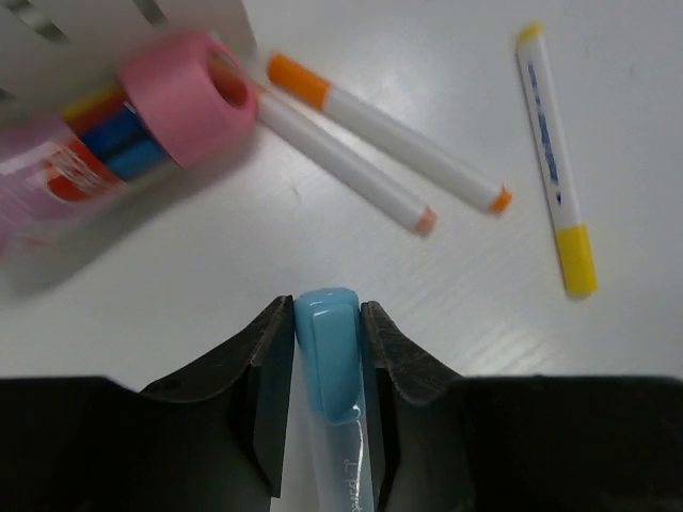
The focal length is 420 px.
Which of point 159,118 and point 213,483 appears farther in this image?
point 159,118

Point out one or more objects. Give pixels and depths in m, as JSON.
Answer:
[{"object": "fat pink cylinder", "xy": [161, 118], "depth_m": 0.149}, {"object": "yellow-capped marker", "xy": [555, 160], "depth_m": 0.182}, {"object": "white marker", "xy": [342, 164], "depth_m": 0.184}, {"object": "blue-capped marker", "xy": [328, 364], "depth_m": 0.142}, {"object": "orange-capped marker", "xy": [390, 132], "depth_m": 0.184}]

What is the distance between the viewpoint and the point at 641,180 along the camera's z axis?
0.191 m

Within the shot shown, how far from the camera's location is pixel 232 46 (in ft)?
0.592

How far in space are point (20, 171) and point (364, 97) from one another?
137 mm

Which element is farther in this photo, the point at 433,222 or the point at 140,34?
the point at 433,222

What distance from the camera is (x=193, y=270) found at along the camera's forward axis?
7.31 inches

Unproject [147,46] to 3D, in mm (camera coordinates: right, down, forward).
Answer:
(-74, -81, 155)

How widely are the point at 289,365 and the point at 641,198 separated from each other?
0.177 metres

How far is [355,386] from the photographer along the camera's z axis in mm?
145

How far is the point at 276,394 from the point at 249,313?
0.285 feet

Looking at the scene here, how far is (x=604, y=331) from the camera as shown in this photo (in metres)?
0.188

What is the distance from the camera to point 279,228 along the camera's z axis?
0.187 meters

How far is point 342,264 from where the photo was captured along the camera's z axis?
18.7cm

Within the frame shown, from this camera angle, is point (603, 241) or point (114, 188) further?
point (603, 241)

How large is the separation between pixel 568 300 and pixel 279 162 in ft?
0.476

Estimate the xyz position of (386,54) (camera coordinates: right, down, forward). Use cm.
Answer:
(1.9, -9.5, 19.1)

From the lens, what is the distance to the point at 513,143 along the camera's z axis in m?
0.190
